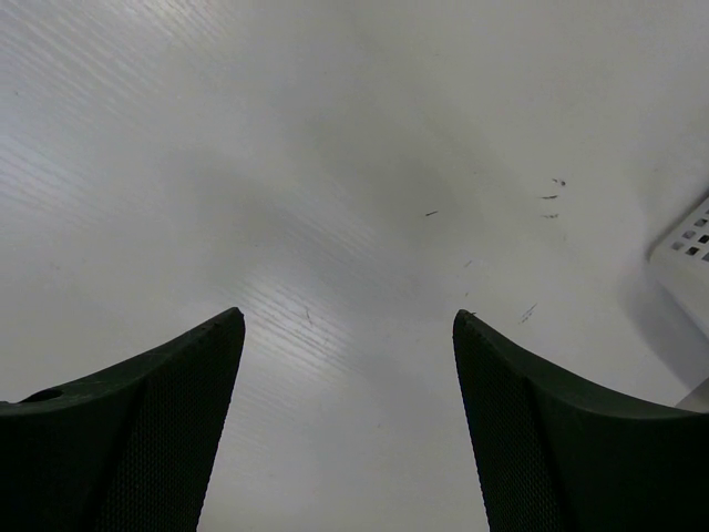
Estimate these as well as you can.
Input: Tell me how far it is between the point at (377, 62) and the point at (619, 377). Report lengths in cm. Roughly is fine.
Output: 34
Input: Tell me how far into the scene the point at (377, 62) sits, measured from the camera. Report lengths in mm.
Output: 215
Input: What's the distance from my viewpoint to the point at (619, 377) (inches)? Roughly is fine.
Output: 15
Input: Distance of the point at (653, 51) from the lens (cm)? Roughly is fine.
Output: 25
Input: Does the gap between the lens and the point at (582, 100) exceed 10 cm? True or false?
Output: True
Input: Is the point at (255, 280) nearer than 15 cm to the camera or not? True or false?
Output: False
